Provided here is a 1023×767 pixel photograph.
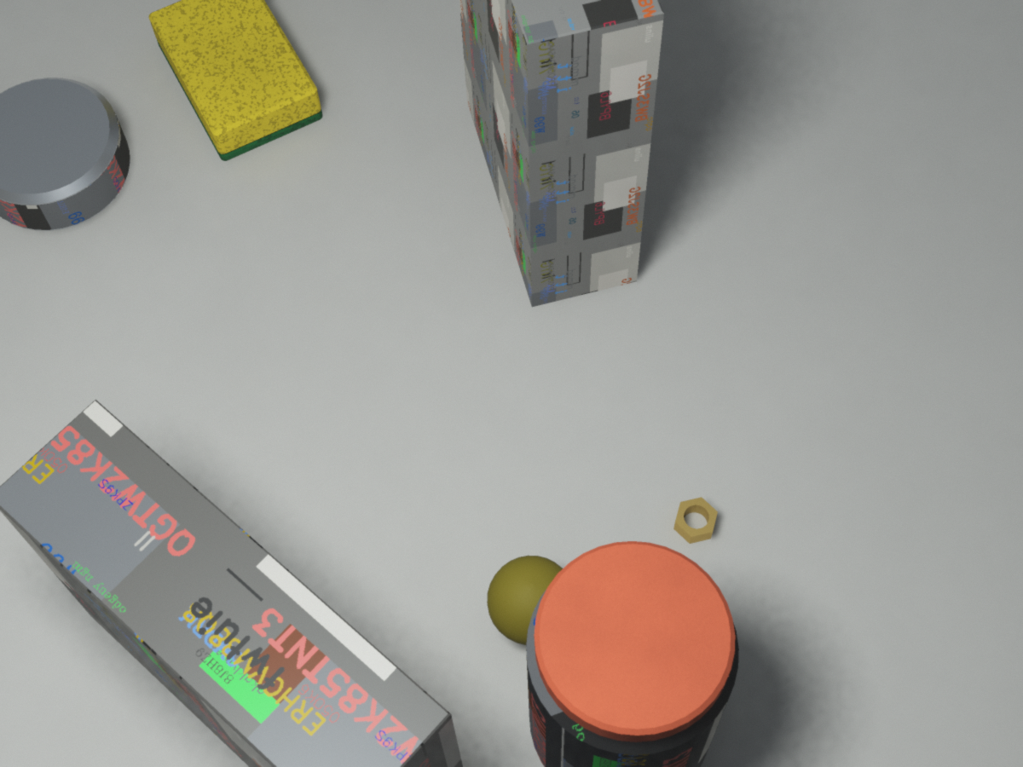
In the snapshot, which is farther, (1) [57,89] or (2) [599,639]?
(1) [57,89]

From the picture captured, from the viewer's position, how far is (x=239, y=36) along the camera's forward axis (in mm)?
889

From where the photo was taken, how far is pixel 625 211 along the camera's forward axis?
0.775 metres

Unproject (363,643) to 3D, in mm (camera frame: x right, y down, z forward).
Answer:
(-57, 100, 593)

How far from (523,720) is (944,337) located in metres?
0.304

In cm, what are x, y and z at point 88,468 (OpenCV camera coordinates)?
(-17.2, 3.4, 62.8)

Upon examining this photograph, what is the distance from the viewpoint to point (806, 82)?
0.900 meters

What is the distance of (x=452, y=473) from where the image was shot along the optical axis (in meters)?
0.795

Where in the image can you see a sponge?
(236,72)

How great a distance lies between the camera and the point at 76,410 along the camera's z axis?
2.677 feet

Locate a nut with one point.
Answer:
(695, 508)

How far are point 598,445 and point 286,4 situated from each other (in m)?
0.344

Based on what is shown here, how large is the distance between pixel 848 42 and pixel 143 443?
1.645 ft

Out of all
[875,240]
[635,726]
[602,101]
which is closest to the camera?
[635,726]

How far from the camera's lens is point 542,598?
0.623m

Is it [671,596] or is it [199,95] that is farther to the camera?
[199,95]

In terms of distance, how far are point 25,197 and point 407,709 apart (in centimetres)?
40.6

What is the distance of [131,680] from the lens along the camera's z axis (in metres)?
0.751

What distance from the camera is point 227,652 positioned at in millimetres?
593
